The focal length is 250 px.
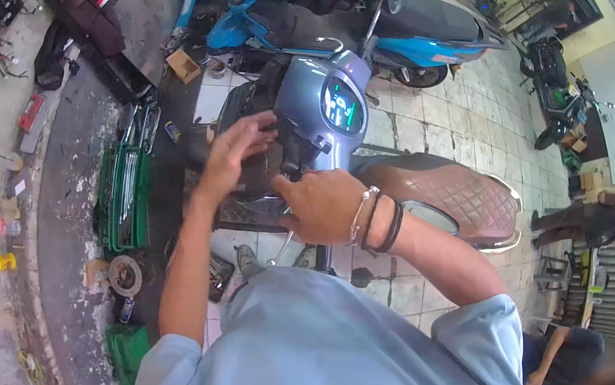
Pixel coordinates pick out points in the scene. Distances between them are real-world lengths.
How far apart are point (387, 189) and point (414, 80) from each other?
1.116 meters

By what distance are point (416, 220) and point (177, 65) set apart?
181.2 centimetres

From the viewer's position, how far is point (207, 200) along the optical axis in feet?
1.151

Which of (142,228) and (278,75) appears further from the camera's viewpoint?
(142,228)

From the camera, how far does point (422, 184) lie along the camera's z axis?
2.871 ft

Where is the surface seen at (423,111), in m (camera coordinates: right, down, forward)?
(0.944, -0.672, 1.849)

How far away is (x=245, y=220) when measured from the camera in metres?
1.407

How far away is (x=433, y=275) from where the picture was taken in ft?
0.841

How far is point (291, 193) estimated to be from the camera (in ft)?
0.994

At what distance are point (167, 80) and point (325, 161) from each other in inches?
60.84

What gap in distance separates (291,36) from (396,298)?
72.82 inches

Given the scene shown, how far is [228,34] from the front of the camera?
133.1 centimetres

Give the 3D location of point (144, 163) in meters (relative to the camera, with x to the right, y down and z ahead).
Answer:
(-0.925, -0.174, 1.219)

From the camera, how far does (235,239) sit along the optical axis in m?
1.437

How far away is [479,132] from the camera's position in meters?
1.997

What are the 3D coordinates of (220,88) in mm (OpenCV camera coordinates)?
(-590, -705, 1534)

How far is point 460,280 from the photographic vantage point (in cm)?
24.9

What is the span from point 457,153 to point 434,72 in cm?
74.4

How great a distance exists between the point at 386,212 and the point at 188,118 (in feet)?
5.236
